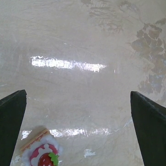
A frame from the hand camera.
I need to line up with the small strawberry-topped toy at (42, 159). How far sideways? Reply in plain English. Should be 4.4 cm left.
